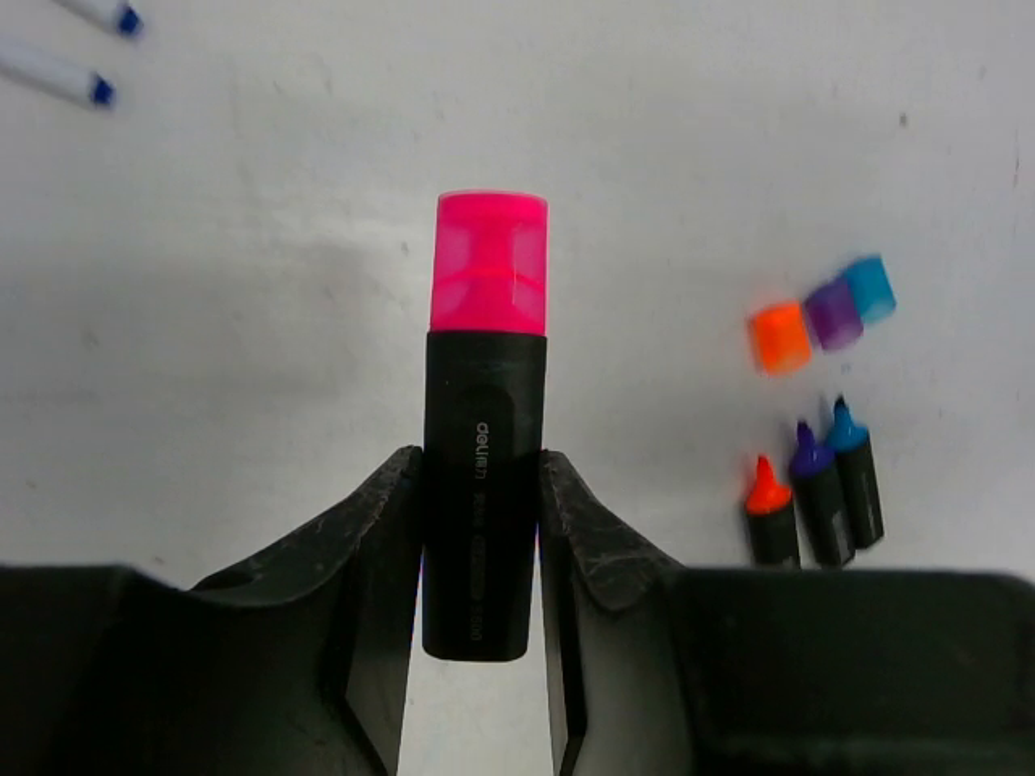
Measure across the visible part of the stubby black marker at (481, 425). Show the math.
Actual size ≈ 2.5 cm
Opposite edges: (426, 424), (541, 428)
Apparent size = sqrt((541 - 426)^2 + (428 - 424)^2) = 115 px
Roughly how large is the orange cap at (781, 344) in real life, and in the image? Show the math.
Actual size ≈ 3.5 cm
Opposite edges: (771, 305), (789, 371)
Apparent size = sqrt((789 - 771)^2 + (371 - 305)^2) = 68 px
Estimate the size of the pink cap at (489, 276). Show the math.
Actual size ≈ 3.1 cm
Opposite edges: (487, 329), (493, 192)
Apparent size = sqrt((493 - 487)^2 + (329 - 192)^2) = 137 px
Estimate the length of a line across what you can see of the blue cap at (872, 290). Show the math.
Actual size ≈ 3.4 cm
Opposite edges: (859, 259), (883, 317)
Apparent size = sqrt((883 - 859)^2 + (317 - 259)^2) = 63 px
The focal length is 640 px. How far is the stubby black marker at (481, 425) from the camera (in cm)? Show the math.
Depth = focal length * actual size / apparent size = 640 * 2.5 / 115 = 13.9 cm
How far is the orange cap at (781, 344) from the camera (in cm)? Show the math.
Depth = focal length * actual size / apparent size = 640 * 3.5 / 68 = 32.9 cm
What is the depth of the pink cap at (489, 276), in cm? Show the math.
Depth = focal length * actual size / apparent size = 640 * 3.1 / 137 = 14.5 cm
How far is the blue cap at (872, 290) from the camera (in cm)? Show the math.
Depth = focal length * actual size / apparent size = 640 * 3.4 / 63 = 34.5 cm
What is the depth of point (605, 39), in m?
0.27
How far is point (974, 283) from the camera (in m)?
0.40
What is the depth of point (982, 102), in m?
0.37
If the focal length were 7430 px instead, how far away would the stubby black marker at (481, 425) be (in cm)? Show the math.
Depth = focal length * actual size / apparent size = 7430 * 2.5 / 115 = 161.5 cm
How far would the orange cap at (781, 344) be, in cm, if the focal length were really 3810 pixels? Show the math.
Depth = focal length * actual size / apparent size = 3810 * 3.5 / 68 = 196.1 cm
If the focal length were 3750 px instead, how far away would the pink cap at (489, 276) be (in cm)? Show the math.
Depth = focal length * actual size / apparent size = 3750 * 3.1 / 137 = 84.9 cm
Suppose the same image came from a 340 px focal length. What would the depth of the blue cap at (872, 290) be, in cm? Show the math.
Depth = focal length * actual size / apparent size = 340 * 3.4 / 63 = 18.3 cm
